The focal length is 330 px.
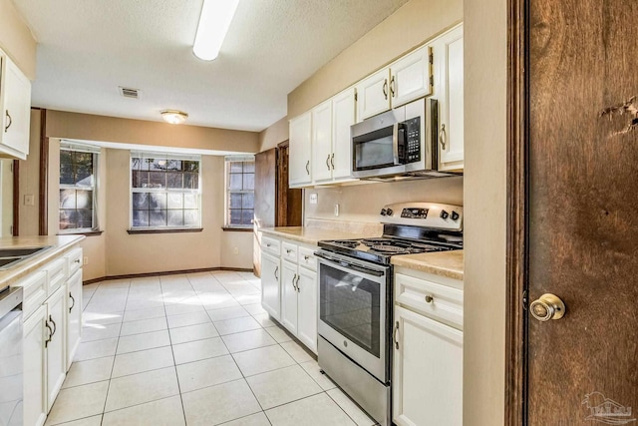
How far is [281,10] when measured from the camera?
2068mm

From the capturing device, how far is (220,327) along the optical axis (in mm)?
3133

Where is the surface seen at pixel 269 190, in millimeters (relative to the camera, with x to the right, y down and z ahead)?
(-712, -331, 4777)

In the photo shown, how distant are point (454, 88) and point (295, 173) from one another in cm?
193

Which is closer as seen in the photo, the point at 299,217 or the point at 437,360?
the point at 437,360

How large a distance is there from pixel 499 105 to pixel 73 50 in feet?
10.1

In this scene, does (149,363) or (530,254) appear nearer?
(530,254)

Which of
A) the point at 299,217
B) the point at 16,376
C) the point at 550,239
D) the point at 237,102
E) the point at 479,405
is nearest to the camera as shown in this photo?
the point at 550,239

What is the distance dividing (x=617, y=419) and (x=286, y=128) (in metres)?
4.14

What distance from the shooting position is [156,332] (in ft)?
9.84

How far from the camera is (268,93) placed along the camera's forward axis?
140 inches

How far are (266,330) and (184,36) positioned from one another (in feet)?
8.21

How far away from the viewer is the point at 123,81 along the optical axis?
3193mm

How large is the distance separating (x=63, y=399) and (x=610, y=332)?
8.56 feet

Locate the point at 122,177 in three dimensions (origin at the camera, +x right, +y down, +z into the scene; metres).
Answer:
(-3.02, -0.55, 5.08)

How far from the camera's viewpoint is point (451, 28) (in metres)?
1.74

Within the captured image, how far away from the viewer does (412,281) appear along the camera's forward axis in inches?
60.4

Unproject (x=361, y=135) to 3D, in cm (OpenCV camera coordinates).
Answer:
(30, -55, 232)

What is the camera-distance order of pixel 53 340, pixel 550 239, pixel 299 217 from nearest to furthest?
pixel 550 239 < pixel 53 340 < pixel 299 217

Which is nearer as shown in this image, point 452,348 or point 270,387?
point 452,348

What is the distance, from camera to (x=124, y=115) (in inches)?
171

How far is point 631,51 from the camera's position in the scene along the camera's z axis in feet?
2.32

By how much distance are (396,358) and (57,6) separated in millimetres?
2821
